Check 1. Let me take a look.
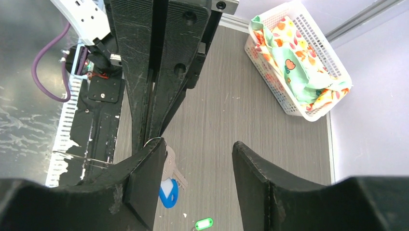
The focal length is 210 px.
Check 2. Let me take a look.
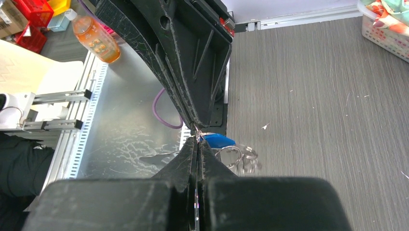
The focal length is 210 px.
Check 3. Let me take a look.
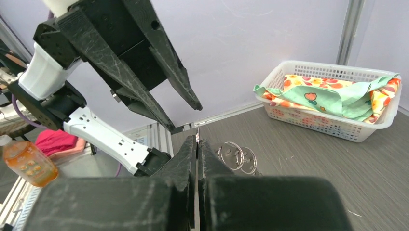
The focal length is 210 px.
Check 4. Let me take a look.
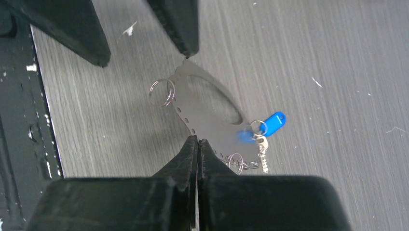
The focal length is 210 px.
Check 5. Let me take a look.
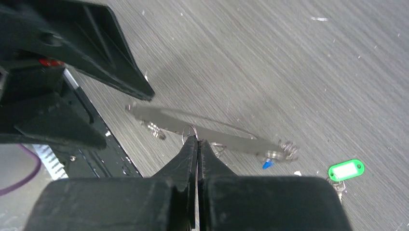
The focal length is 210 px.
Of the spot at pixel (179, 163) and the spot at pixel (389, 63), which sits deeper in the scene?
The spot at pixel (389, 63)
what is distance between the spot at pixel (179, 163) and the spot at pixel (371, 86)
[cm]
33.9cm
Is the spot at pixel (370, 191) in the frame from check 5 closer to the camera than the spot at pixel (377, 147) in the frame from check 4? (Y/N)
Y
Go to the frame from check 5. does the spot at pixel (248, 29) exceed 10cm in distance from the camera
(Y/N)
Y
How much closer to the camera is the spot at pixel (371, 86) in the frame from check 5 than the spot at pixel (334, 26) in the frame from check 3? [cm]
42.8cm
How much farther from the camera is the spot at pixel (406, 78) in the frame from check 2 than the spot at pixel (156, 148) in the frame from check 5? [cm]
14.5cm
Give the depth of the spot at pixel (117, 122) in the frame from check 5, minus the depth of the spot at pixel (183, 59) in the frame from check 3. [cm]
-35.3cm
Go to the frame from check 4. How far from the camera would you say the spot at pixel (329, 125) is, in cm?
34.3cm
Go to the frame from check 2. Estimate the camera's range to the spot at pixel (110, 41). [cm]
72.8cm
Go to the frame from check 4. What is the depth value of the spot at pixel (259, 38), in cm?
31.0cm
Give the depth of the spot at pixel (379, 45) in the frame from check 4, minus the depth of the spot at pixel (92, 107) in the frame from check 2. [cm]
-33.7cm
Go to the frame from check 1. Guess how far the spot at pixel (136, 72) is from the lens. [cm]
13.1cm
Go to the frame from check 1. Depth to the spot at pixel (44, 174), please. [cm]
45.0cm
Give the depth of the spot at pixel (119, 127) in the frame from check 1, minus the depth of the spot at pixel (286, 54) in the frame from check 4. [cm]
19.9cm
